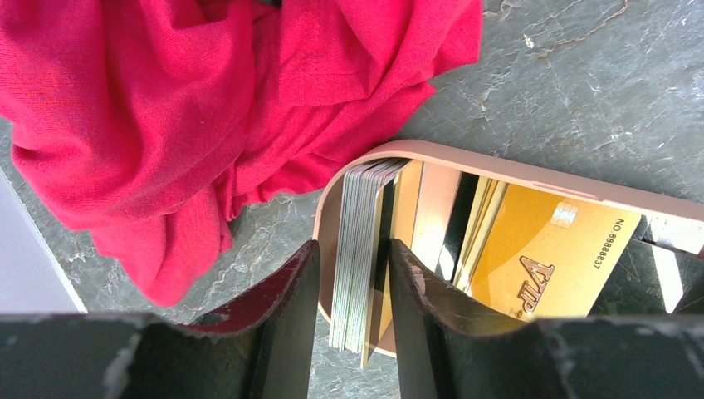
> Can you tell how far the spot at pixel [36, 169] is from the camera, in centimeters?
11.9 centimeters
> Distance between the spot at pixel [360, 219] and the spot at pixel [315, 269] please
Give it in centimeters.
2.8 centimeters
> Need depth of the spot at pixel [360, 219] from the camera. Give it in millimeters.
139 millimeters
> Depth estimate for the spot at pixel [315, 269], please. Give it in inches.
4.8 inches
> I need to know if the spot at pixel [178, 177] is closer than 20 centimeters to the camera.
Yes
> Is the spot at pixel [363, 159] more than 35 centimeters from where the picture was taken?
No
